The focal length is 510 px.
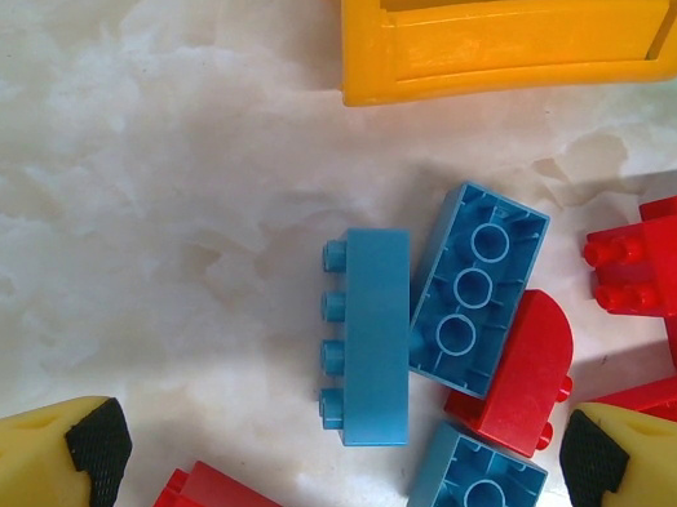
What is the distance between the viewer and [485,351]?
0.538 ft

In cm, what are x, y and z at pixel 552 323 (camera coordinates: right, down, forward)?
(6.5, 2.1, 15.6)

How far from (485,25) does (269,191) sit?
0.089 meters

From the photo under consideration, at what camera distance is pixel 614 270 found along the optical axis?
179 mm

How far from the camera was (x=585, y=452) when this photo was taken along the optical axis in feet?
0.285

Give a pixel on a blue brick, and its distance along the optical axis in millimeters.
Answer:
(367, 336), 149 millimeters

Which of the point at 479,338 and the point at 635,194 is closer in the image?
the point at 479,338

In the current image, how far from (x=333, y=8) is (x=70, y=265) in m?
0.133

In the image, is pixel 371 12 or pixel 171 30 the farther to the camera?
pixel 171 30

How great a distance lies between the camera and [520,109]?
0.195 meters

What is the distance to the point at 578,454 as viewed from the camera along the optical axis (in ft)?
0.293

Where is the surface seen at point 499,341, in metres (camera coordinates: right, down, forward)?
(0.051, 0.028, 0.160)

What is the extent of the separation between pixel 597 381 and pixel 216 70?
18.1 centimetres

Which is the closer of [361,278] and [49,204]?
[361,278]

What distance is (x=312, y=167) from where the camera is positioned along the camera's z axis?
0.184 m

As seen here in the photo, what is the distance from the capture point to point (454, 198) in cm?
17.1

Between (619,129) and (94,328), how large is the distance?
0.209 metres

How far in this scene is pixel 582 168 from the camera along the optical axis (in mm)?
195
